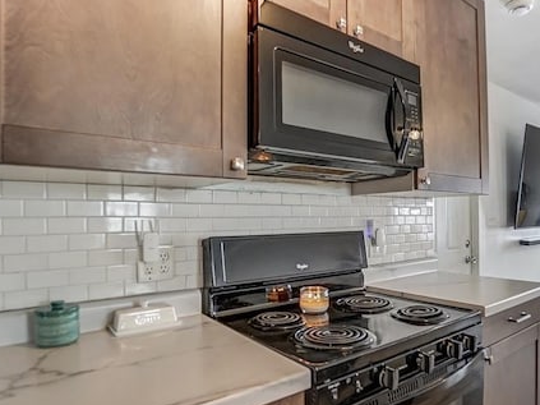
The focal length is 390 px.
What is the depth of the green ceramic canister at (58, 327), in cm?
106.8
